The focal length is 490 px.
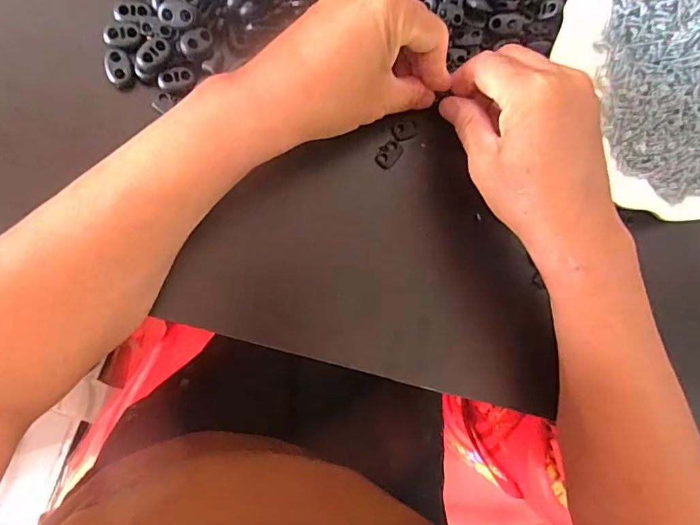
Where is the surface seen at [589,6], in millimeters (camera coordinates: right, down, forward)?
(161, -173, 344)

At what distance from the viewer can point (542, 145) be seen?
257 mm

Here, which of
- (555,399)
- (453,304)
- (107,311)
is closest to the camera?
(107,311)

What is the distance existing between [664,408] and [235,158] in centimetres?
26.6

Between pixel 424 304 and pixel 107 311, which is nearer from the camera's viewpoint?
pixel 107 311

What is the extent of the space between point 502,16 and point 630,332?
21.7cm

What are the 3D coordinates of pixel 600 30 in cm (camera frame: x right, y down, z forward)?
(17.3, -16.2, 35.4)

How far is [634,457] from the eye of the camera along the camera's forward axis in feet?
0.89

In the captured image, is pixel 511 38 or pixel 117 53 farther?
pixel 511 38

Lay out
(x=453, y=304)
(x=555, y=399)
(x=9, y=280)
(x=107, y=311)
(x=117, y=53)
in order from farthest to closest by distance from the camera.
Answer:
(x=453, y=304), (x=555, y=399), (x=117, y=53), (x=107, y=311), (x=9, y=280)

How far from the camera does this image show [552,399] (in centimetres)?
32.3

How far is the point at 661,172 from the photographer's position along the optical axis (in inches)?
13.63

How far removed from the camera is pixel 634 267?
0.891 feet

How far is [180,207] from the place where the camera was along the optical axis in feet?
0.76

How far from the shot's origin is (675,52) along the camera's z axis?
14.03 inches

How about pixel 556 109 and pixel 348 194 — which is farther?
pixel 348 194

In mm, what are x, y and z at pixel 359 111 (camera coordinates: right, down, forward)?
(4, -81, 265)

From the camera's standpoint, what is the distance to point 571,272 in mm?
263

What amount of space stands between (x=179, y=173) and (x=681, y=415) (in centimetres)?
30.1

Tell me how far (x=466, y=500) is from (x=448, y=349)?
99.6 centimetres

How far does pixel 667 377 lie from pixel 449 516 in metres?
1.08

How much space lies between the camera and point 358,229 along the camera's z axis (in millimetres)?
360

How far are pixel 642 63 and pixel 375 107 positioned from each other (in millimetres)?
221
